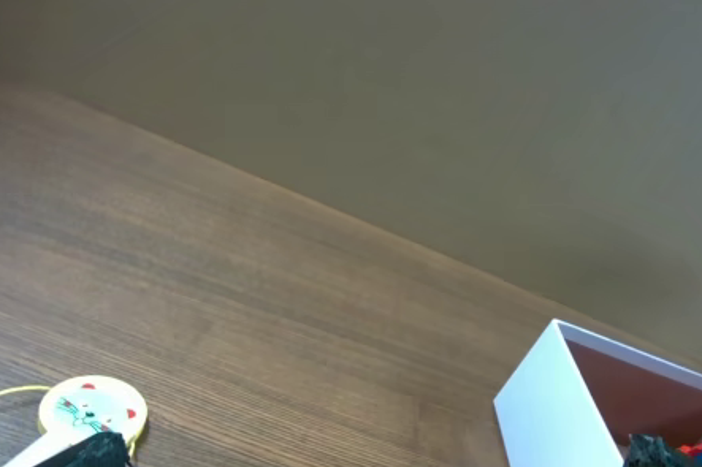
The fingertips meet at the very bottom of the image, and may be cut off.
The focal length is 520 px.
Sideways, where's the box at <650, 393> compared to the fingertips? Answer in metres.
right: 0.219 metres

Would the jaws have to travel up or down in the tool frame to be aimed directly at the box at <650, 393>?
down

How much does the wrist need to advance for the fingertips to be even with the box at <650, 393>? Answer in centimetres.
approx. 26.0 centimetres

